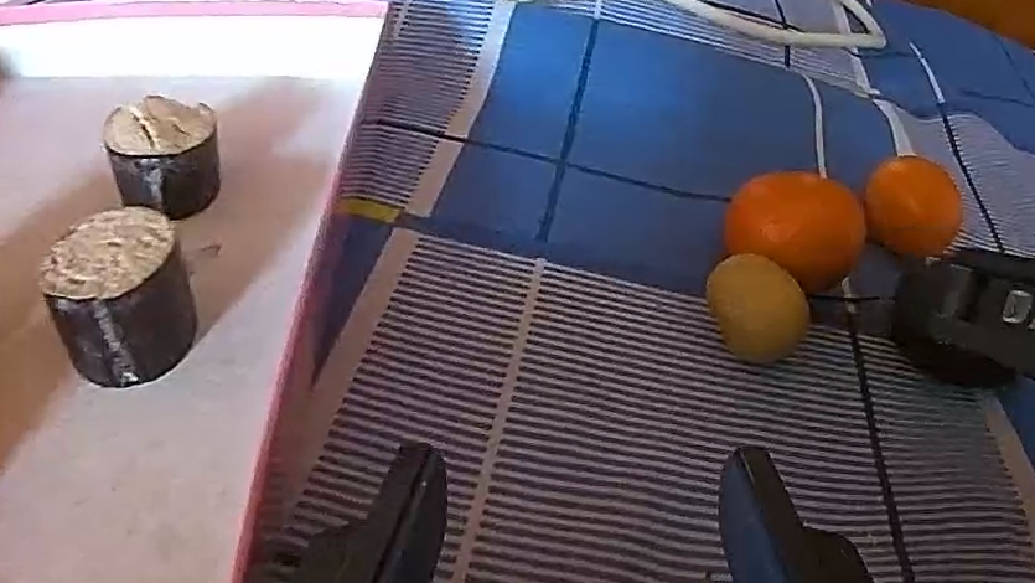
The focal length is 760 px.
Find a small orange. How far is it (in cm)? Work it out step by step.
Position in the image: (796, 218)
Opposite edges: (733, 196), (859, 254)
Size in pixels = √((859 - 733)² + (254 - 196)²) = 139 px
Real size ≈ 4.0 cm
Distance = focal length × real size / size in pixels = 760 × 4.0 / 139 = 21.9 cm
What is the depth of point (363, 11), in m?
0.246
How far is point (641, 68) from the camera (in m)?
0.298
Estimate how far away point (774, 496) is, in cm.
10.2
